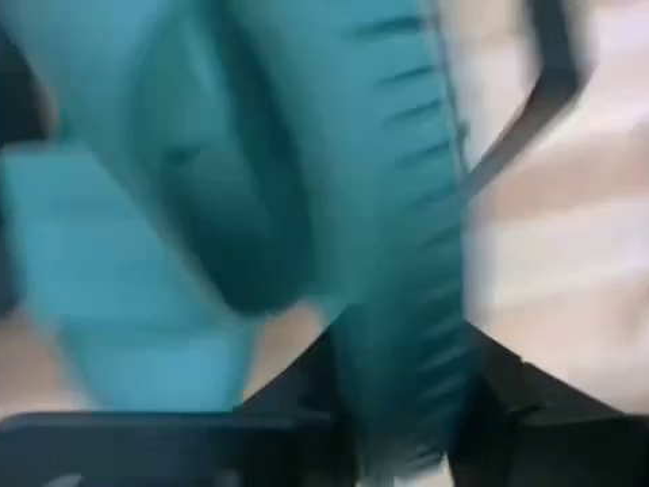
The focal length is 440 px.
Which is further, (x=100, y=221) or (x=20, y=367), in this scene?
(x=20, y=367)

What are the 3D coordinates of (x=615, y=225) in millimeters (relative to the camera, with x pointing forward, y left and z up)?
(247, -174, 11)

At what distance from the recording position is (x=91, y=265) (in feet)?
0.611

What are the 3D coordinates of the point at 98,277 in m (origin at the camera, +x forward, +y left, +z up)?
(0.187, 0.094, -0.014)

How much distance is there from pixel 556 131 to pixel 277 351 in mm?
217

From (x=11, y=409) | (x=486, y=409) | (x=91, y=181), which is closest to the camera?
(x=486, y=409)

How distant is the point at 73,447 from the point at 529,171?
271mm

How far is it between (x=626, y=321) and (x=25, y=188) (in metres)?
0.311

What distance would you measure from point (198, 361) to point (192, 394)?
15 millimetres

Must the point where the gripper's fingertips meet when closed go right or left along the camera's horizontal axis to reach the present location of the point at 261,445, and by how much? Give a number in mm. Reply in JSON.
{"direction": "left", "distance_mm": 23}

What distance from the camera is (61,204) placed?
182 millimetres

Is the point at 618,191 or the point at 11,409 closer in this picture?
the point at 618,191

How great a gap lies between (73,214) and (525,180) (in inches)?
9.33

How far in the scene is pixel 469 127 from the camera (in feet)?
0.861

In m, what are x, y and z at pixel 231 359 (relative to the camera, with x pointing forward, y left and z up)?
(0.207, 0.043, -0.054)

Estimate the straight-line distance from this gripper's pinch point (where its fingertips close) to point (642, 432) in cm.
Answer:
7.5

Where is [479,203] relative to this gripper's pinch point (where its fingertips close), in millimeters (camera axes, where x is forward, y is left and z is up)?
(152, -77, 43)

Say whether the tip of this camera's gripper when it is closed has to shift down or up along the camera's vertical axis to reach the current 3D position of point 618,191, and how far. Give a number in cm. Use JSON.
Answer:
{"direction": "up", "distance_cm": 5.0}

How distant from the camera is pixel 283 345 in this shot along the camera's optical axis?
26.9cm

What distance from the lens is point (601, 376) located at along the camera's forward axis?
9.46 inches

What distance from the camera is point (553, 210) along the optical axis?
253mm

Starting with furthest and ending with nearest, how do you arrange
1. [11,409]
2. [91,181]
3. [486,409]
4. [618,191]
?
[11,409] > [618,191] > [91,181] > [486,409]

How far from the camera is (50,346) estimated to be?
291mm

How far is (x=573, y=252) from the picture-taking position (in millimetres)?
249

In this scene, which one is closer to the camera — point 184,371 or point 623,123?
point 184,371

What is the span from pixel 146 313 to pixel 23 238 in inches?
2.34

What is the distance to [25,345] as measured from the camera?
0.963ft
